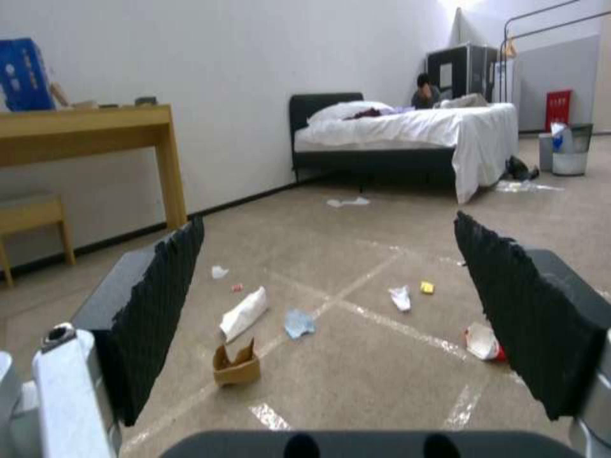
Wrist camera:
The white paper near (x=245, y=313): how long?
0.7 ft

